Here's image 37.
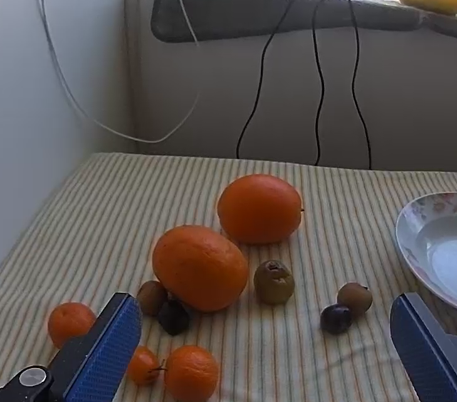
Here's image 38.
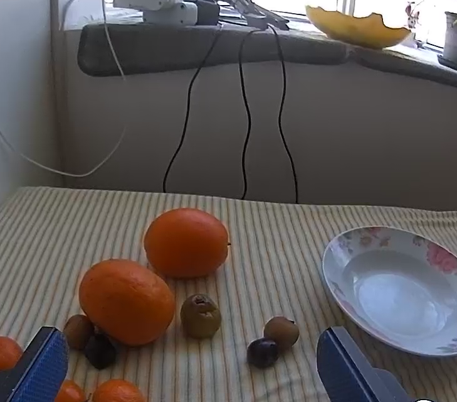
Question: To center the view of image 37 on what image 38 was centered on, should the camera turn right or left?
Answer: Right

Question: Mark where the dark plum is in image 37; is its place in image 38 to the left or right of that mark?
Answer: Left

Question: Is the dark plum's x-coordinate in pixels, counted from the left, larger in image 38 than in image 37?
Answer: No

